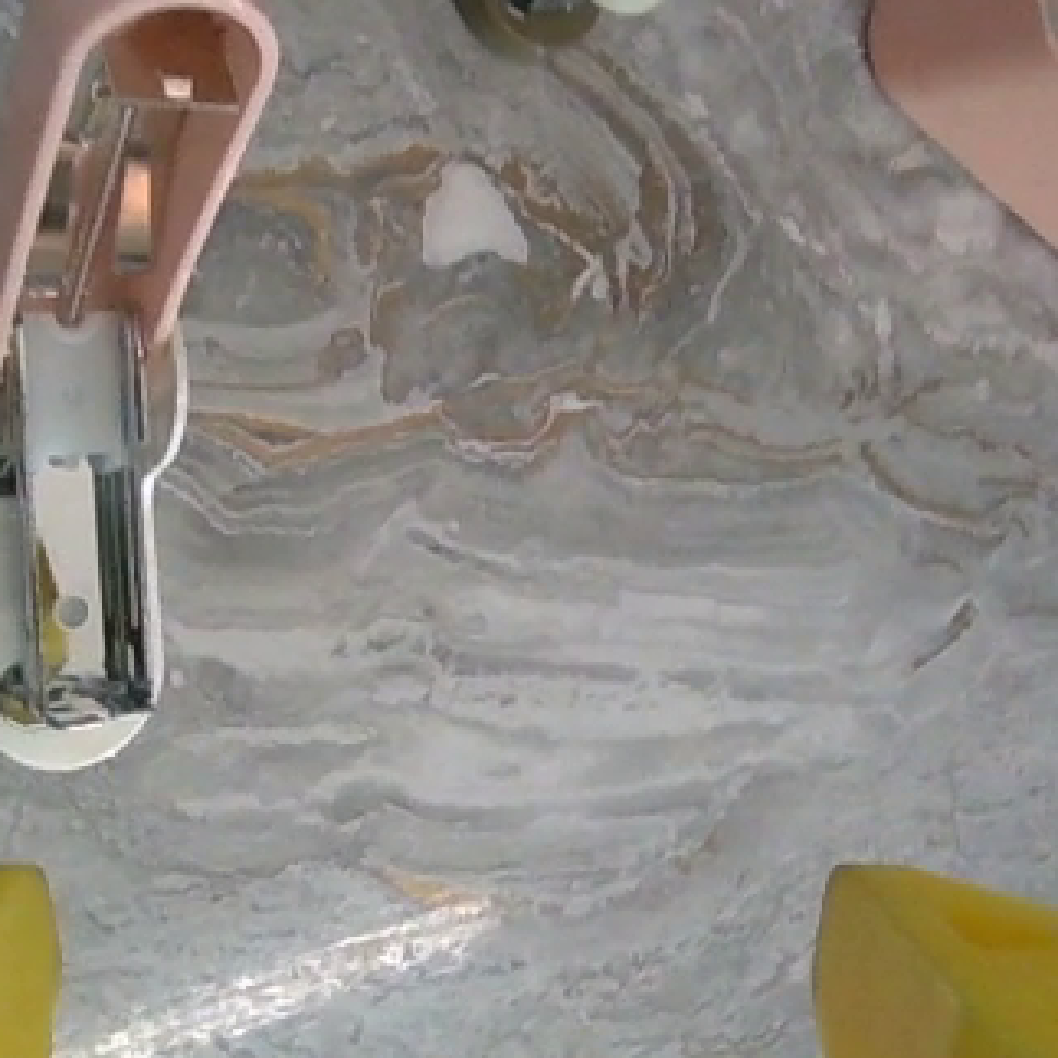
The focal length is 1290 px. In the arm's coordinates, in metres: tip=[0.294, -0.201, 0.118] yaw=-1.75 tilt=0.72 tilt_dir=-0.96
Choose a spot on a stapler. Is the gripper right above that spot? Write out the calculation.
Stapler: pixel (83, 322)
Where the gripper would land: (71, 739)
Gap right in the image ≈ -0.003 m
Gap up in the image ≈ 0.054 m
Image right, in the arm's axes = (cos(yaw), sin(yaw)) = (cos(-1.75), sin(-1.75)) = (-0.178, -0.984)
Image up, in the arm's axes = (-sin(yaw), cos(yaw)) = (0.984, -0.178)
Move = gap right × image right + gap up × image up = -0.003 × (-0.178, -0.984) + 0.054 × (0.984, -0.178) = (0.054, -0.007) m
New position = tip + move = (0.294, -0.201) + (0.054, -0.007) = (0.348, -0.208) m
Distance to move = √(0.054² + (-0.007)²) = 0.054 m
Lined up (within 0.02 m)? 0.054 ≥ 0.02, so no
